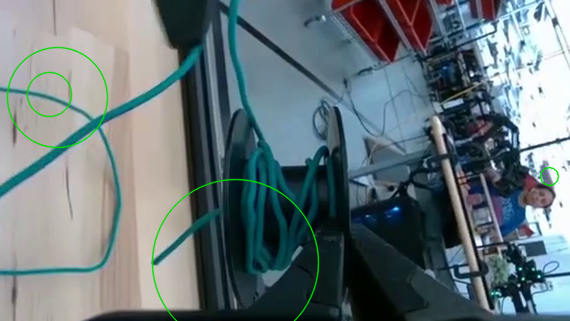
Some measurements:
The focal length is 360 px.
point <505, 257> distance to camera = 1.92 metres
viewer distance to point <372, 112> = 3.70 metres
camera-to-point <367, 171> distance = 2.67 metres
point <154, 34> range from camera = 0.33 metres
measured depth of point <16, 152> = 0.21 metres
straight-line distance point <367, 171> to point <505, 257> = 1.09 metres
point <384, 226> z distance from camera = 2.23 metres
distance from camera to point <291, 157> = 2.03 metres
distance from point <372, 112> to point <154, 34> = 3.54 metres
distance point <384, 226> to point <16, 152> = 2.21 metres
